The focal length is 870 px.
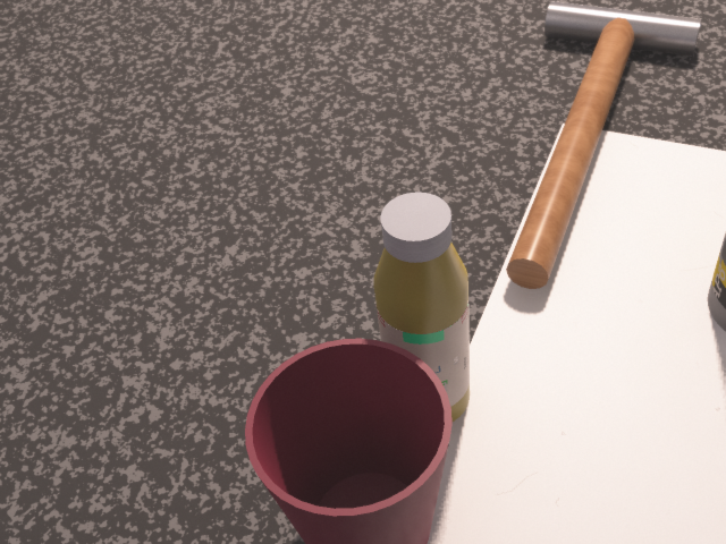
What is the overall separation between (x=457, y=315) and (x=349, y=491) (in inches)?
4.16

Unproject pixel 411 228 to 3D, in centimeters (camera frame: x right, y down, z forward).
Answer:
(2.0, -1.8, 36.6)

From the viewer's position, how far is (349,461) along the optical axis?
0.426 metres

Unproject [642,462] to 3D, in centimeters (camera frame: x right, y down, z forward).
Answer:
(13.7, 9.4, 42.7)

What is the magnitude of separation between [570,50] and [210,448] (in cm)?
41.3

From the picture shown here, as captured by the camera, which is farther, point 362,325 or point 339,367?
point 362,325

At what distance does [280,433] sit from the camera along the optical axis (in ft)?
1.252

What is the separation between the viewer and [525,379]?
0.467 m

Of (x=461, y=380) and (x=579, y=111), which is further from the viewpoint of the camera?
(x=579, y=111)

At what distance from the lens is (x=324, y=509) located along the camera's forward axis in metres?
0.326

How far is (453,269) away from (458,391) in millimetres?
83

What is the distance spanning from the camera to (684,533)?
40.1cm

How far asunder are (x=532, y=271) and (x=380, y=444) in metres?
0.144

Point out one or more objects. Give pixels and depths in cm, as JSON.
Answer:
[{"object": "cup", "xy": [352, 442], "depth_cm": 41.8}, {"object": "hammer", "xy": [587, 118], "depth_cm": 57.0}, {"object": "bottle", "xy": [425, 291], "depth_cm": 37.9}]

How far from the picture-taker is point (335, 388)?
394 millimetres

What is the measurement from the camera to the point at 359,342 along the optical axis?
0.378 meters

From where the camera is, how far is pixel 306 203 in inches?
22.82

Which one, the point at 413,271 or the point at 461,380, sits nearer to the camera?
the point at 413,271
